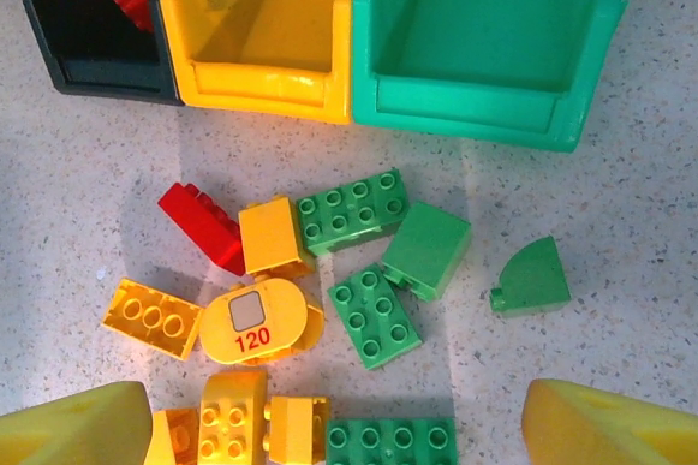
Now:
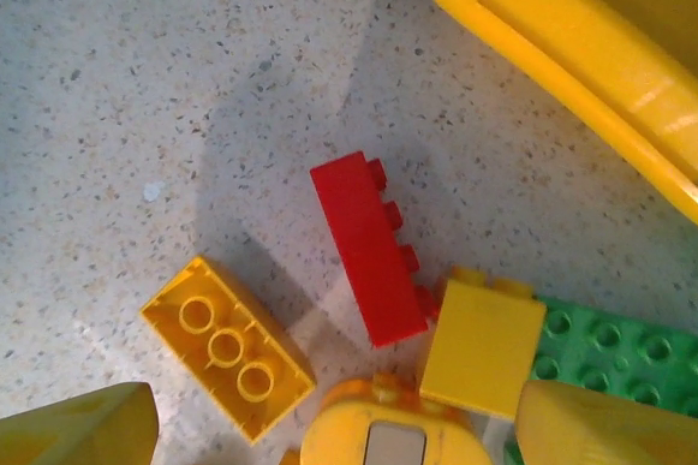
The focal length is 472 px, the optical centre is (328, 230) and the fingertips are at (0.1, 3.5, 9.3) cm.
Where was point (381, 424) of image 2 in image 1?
[234, 300]
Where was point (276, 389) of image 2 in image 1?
[185, 323]
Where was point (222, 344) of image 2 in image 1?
[150, 316]
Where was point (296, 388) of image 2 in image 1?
[193, 315]
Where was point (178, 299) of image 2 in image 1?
[120, 307]
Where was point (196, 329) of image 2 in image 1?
[134, 317]
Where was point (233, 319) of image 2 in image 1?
[153, 302]
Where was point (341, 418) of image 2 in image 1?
[213, 309]
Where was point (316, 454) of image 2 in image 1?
[208, 336]
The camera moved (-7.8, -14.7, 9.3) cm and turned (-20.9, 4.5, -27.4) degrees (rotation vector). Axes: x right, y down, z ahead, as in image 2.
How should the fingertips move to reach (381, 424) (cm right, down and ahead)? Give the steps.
Match in image 1: (234, 300)
Lens distortion: small
Corrected for the turn = (234, 300) rotated by (20.9, -4.5, 27.4) degrees = (211, 68)
Shift in y = 68 - 424 = -356 px
Pixels from centre = 68 - 230 = -162 px
Depth = (focal length * move down - pixels from centre * move ahead) / shift = (472 * (-14.7) - (-162) * 9.3) / (-356) = (-6938.4 - (-1506.6)) / (-356) = -5431.8 / (-356) = 15.3 cm
Right of the camera = (x - centre x) * depth / focal length = (381 - 328) * 15.3 / 472 = 1.7 cm
Down from the camera = (y - centre y) * depth / focal length = (424 - 230) * 15.3 / 472 = 6.3 cm
Offset = (right, down, depth) - fingertips = (1.7, 6.3, 15.3) - (0.1, 3.5, 9.3) = (1.6, 2.8, 6.0) cm
Between the fingers? no
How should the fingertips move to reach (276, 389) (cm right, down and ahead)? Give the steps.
Match in image 1: (185, 323)
Lens distortion: small
Corrected for the turn = (185, 323) rotated by (20.9, -4.5, 27.4) degrees = (154, 66)
Shift in y = 66 - 389 = -323 px
Pixels from centre = 66 - 230 = -164 px
Depth = (focal length * move down - pixels from centre * move ahead) / shift = (472 * (-14.7) - (-164) * 9.3) / (-323) = (-6938.4 - (-1525.2)) / (-323) = -5413.2 / (-323) = 16.8 cm
Right of the camera = (x - centre x) * depth / focal length = (276 - 328) * 16.8 / 472 = -1.9 cm
Down from the camera = (y - centre y) * depth / focal length = (389 - 230) * 16.8 / 472 = 5.7 cm
Offset = (right, down, depth) - fingertips = (-1.9, 5.7, 16.8) - (0.1, 3.5, 9.3) = (-2.0, 2.2, 7.5) cm
Between the fingers? no
